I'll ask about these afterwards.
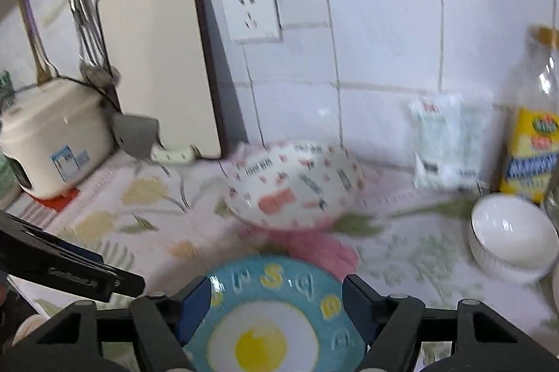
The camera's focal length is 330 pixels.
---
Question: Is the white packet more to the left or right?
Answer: Right.

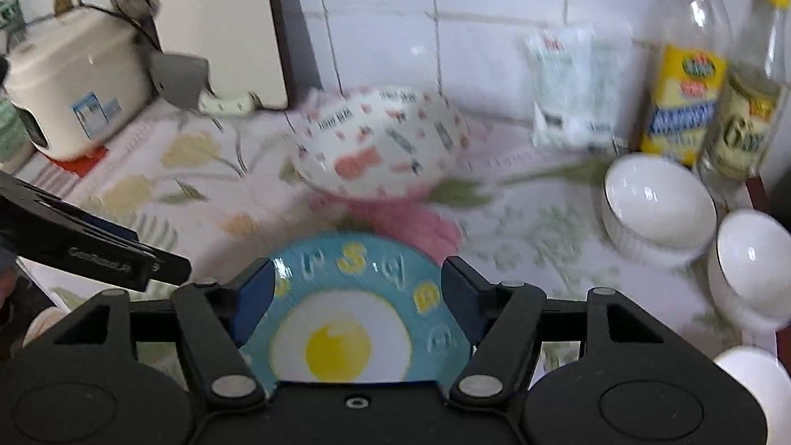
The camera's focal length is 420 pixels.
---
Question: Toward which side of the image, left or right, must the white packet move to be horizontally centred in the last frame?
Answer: Left.

